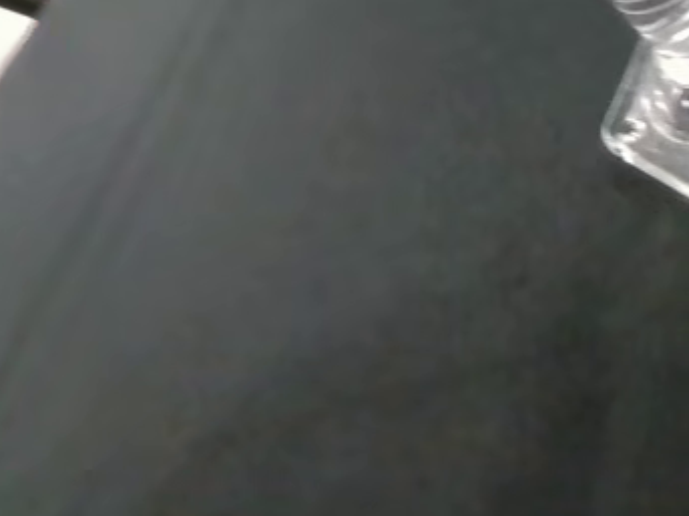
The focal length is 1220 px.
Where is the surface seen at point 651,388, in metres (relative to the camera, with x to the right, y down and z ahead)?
(0.046, 0.020, 0.184)

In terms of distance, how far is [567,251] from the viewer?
218 millimetres

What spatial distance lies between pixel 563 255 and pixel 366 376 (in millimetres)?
48

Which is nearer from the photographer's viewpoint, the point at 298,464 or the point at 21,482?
the point at 298,464

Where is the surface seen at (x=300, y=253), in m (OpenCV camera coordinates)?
(-0.011, -0.001, 0.294)

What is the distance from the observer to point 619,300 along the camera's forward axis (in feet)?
0.656

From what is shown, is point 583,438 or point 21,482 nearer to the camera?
point 583,438

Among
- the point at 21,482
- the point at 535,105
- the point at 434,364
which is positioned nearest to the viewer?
the point at 434,364

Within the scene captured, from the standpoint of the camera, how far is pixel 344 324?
260 mm

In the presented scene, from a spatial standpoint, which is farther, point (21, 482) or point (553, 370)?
point (21, 482)

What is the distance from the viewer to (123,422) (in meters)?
0.310

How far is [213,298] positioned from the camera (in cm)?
31.5

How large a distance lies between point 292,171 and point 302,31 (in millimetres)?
74

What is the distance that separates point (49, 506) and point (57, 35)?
36.9 cm

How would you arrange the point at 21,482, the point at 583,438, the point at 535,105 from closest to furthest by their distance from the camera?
the point at 583,438
the point at 535,105
the point at 21,482

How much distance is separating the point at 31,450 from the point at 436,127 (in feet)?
0.478

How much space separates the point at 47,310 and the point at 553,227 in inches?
8.64

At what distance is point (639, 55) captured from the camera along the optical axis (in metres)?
0.226

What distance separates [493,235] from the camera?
238 mm

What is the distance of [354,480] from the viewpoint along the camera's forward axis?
0.739ft

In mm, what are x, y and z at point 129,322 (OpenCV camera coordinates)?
(-59, 17, 345)

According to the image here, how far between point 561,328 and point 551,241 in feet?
0.072

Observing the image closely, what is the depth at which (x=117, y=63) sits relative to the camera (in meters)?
0.516
